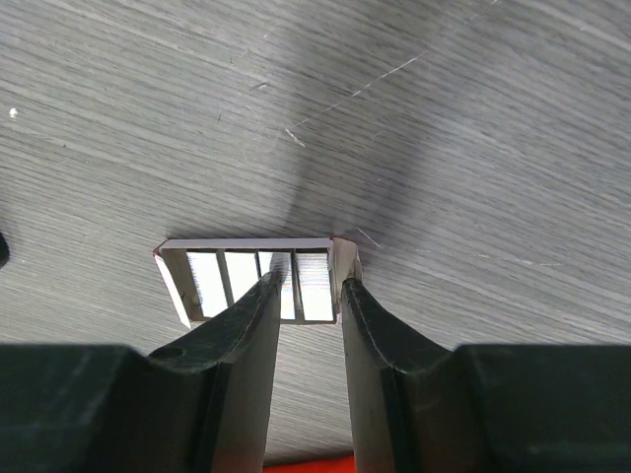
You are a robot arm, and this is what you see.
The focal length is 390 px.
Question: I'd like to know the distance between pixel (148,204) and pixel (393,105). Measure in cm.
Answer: Around 9.6 cm.

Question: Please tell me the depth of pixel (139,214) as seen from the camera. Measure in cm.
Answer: Maybe 14.9 cm.

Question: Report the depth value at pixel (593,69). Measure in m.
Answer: Somewhere near 0.105 m.

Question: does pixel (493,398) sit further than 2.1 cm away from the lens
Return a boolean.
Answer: true

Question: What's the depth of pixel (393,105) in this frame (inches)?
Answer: Estimated at 4.6 in.

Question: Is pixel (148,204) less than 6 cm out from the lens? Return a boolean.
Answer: false

